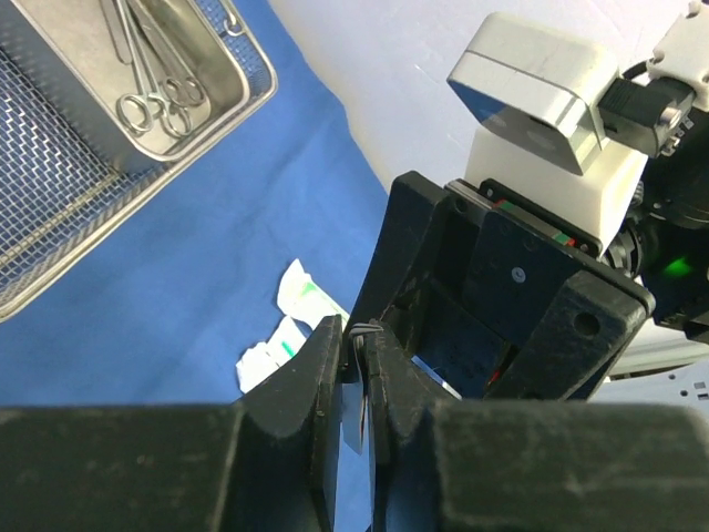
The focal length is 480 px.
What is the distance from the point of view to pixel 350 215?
0.62 metres

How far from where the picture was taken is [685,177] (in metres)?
0.18

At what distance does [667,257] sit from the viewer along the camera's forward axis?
0.23 meters

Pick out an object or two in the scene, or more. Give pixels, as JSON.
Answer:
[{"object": "smaller steel pan", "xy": [73, 50]}]

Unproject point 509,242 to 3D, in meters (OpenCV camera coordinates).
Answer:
(0.053, -0.008, 0.163)

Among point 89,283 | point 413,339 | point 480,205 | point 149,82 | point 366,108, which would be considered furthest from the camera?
point 366,108

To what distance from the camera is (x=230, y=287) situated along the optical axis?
0.42 m

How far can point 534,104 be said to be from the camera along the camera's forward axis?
0.414 ft

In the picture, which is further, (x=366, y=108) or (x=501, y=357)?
(x=366, y=108)

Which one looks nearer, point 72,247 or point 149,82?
point 72,247

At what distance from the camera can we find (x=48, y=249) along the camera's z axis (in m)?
0.30

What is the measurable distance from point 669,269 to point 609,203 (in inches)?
4.61

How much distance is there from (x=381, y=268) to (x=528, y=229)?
0.06 metres

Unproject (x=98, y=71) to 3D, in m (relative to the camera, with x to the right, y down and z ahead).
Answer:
(-0.196, -0.148, 0.365)

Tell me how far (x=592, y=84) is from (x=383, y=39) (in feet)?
1.80

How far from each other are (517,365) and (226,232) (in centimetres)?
33.0

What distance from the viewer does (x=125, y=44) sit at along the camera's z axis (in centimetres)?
39.1

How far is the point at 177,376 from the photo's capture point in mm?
355
